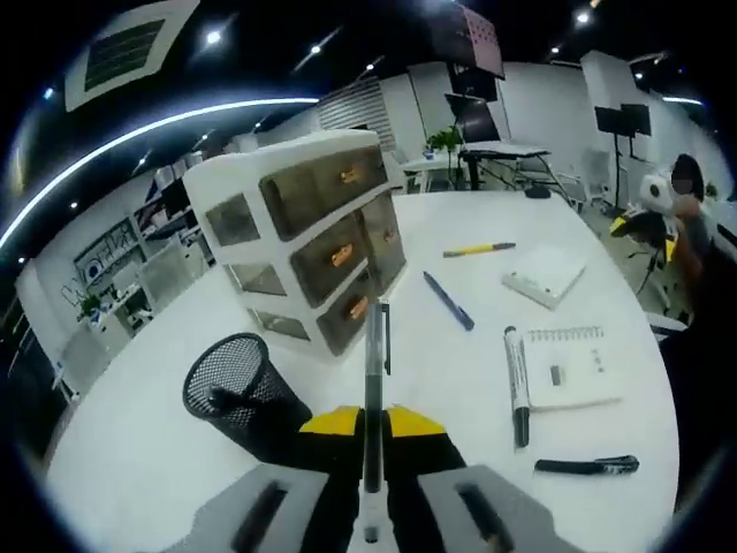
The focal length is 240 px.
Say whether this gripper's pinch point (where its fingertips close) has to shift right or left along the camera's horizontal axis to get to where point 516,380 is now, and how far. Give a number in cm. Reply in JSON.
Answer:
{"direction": "right", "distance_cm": 12.8}

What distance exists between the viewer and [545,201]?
0.56 m

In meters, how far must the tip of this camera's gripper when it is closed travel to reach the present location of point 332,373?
0.14

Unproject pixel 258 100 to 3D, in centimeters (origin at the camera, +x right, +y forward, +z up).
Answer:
(-200.0, 287.3, 336.0)

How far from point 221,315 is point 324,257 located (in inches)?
14.06

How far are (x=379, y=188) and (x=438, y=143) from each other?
3239 mm

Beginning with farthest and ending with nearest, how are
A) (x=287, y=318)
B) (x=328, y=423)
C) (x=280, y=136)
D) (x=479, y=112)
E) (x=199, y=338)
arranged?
(x=280, y=136)
(x=479, y=112)
(x=199, y=338)
(x=287, y=318)
(x=328, y=423)

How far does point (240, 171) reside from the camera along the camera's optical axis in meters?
0.16

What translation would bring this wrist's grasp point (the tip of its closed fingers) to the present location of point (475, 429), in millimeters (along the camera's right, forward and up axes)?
(86, 41, -60)

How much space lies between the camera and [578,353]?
16.9 centimetres

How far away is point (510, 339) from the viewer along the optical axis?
8.51 inches

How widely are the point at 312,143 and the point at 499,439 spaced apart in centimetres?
30.6

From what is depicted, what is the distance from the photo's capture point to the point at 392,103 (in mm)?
3717

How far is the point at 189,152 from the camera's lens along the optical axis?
127.91 inches

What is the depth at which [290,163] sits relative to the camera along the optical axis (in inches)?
6.94

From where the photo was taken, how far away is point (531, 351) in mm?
194

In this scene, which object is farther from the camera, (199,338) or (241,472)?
(199,338)

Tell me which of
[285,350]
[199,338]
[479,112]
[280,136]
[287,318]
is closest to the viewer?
[287,318]

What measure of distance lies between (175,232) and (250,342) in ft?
15.68

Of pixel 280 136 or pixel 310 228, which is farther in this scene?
pixel 280 136

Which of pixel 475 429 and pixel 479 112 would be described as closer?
pixel 475 429

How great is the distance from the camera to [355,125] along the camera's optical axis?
165.21 inches

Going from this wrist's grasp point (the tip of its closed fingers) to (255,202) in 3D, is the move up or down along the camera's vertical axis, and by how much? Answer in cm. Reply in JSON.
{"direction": "up", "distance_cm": 12.4}

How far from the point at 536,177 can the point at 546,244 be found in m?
3.47

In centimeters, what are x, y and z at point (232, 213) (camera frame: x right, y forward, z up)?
(-13.8, 19.9, 7.8)

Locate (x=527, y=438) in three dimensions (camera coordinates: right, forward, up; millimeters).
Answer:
(120, 135, -112)

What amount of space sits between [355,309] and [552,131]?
4841 mm
